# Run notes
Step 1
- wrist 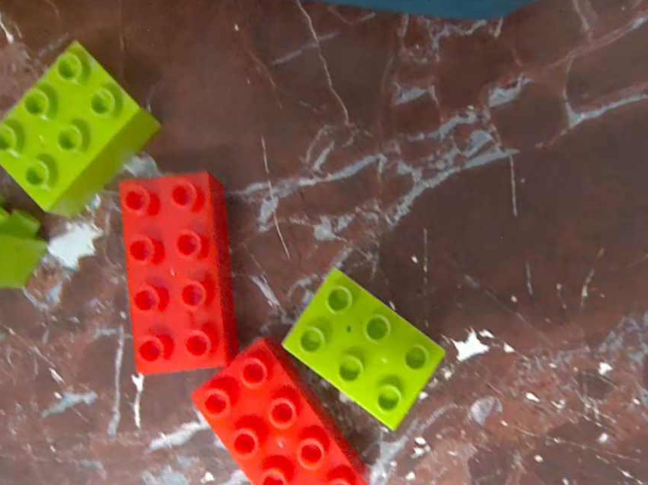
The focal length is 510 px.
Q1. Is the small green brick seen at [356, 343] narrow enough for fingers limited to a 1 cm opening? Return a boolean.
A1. false

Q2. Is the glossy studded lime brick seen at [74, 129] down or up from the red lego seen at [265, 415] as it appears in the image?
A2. up

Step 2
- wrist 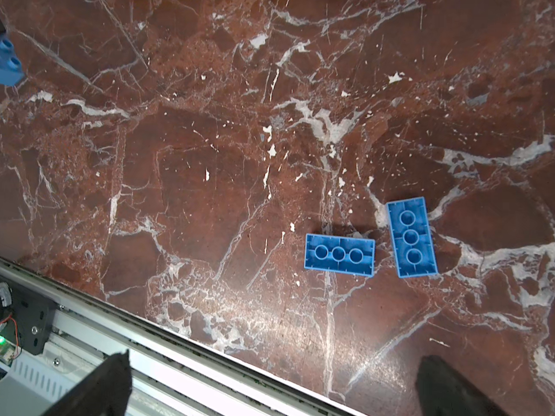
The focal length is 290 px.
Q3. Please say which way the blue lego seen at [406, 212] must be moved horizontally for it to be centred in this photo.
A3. left

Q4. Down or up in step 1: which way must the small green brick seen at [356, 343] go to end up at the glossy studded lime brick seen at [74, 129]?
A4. up

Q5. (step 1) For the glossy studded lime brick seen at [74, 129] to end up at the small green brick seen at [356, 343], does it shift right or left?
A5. right

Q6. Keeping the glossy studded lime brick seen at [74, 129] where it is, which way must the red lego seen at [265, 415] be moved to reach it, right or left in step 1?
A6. left

